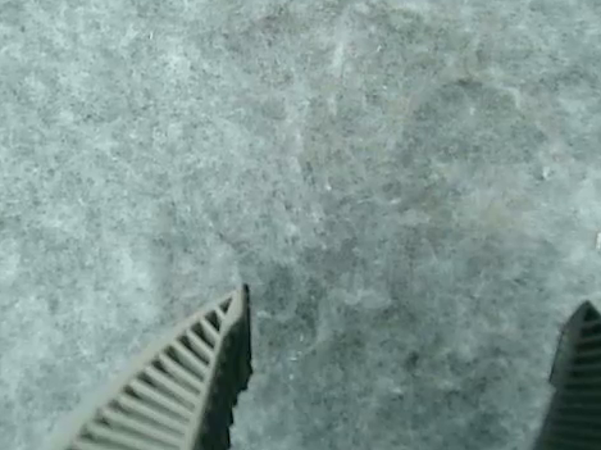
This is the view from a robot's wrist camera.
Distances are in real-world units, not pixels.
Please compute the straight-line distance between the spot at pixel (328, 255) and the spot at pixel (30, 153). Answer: 7.5 cm
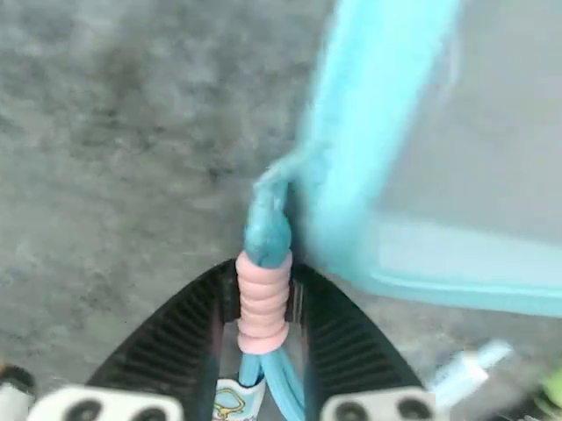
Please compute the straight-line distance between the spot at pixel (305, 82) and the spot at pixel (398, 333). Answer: 9.8 cm
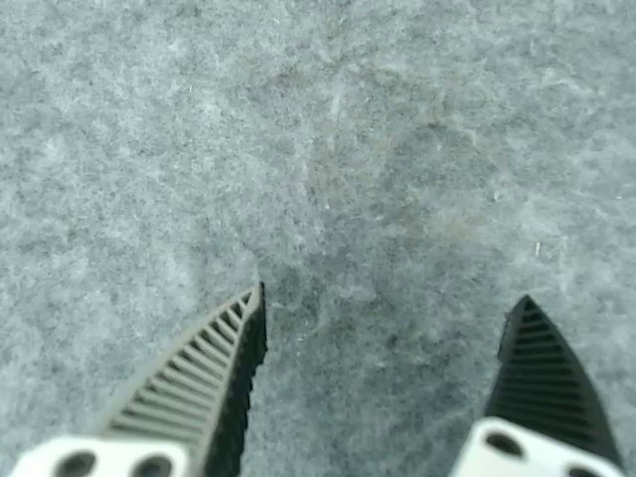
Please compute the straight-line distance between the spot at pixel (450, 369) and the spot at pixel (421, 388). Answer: 1.0 cm
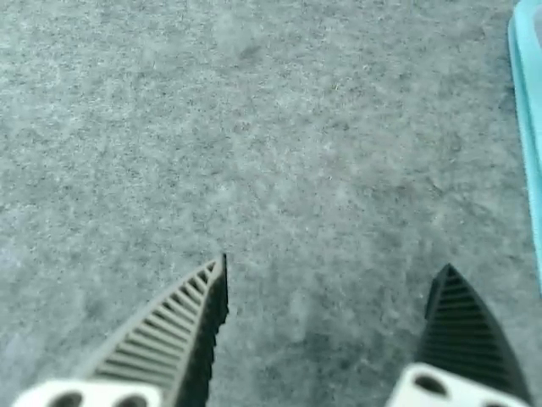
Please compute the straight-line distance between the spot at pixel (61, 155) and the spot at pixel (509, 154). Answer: 20.3 cm
